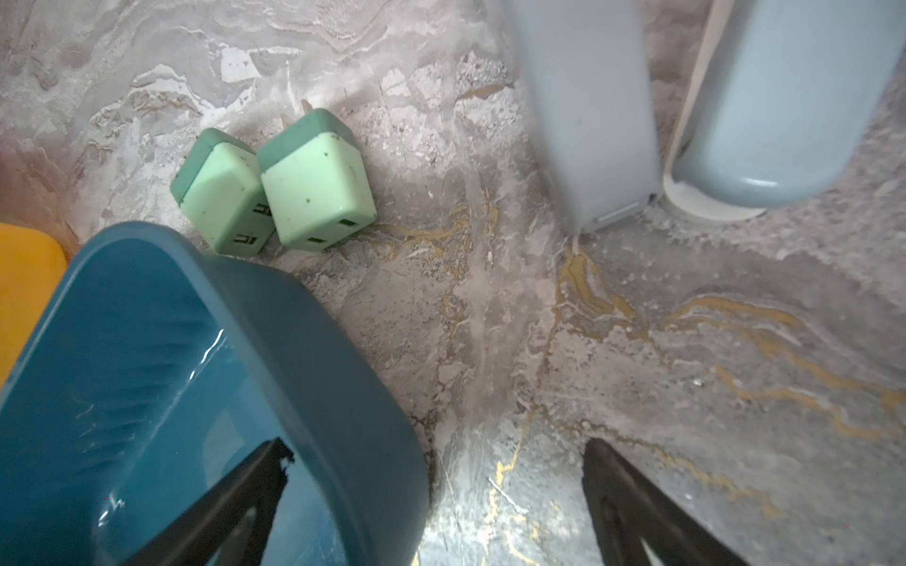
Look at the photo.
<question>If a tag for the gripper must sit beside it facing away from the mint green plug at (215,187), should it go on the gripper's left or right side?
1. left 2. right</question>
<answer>2. right</answer>
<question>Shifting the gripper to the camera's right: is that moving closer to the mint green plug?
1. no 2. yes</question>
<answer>1. no</answer>
